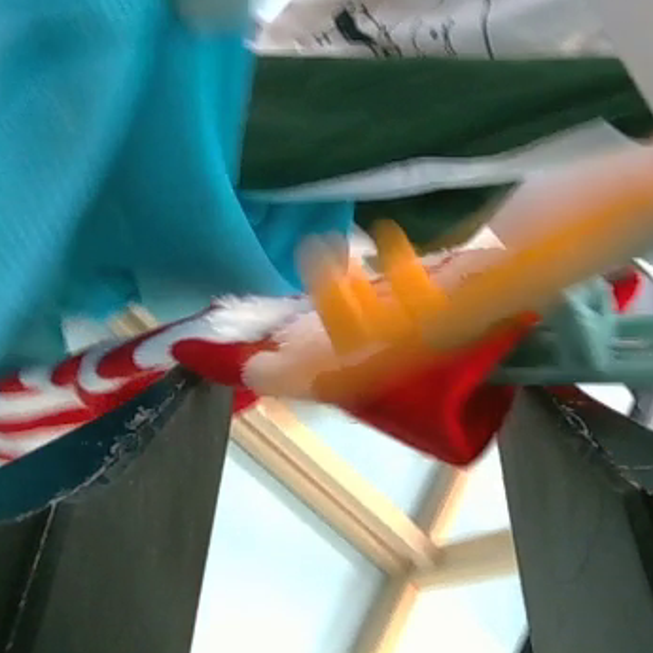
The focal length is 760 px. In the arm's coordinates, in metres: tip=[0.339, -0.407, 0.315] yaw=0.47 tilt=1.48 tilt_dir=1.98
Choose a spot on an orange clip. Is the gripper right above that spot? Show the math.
Orange clip: pixel (513, 284)
Going straight down, the gripper lands at: (346, 356)
Gap right in the image: about -0.003 m
Gap up in the image: about -0.010 m (as if seen from straight overhead; perspective puts the point's pixel above the landing spot)
Image right, in the arm's axes = (cos(yaw), sin(yaw)) = (cos(0.47), sin(0.47)) = (0.892, 0.453)
Image up, in the arm's axes = (-sin(yaw), cos(yaw)) = (-0.453, 0.892)
Move = gap right * image right + gap up * image up = -0.003 * (0.892, 0.453) + (-0.010) * (-0.453, 0.892) = (0.002, -0.010) m
Target = tip + move = (0.339, -0.407) + (0.002, -0.010) = (0.341, -0.417) m
Distance to move = sqrt(0.002^2 + (-0.010)^2) = 0.010 m
Lined up (within 0.02 m)? 0.010 < 0.02, so yes
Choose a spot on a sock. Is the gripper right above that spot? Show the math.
Sock: pixel (400, 370)
Going straight down, the gripper lands at: (346, 356)
Gap right in the image: about -0.008 m (as if seen from straight overhead; perspective puts the point's pixel right of the landing spot)
Gap up in the image: about -0.016 m
Image right, in the arm's axes = (cos(yaw), sin(yaw)) = (cos(0.47), sin(0.47)) = (0.892, 0.453)
Image up, in the arm's axes = (-sin(yaw), cos(yaw)) = (-0.453, 0.892)
Move = gap right * image right + gap up * image up = -0.008 * (0.892, 0.453) + (-0.016) * (-0.453, 0.892) = (0.000, -0.018) m
Target = tip + move = (0.339, -0.407) + (0.000, -0.018) = (0.339, -0.425) m
Distance to move = sqrt(0.000^2 + (-0.018)^2) = 0.018 m
Lined up (within 0.02 m)? 0.018 < 0.02, so yes
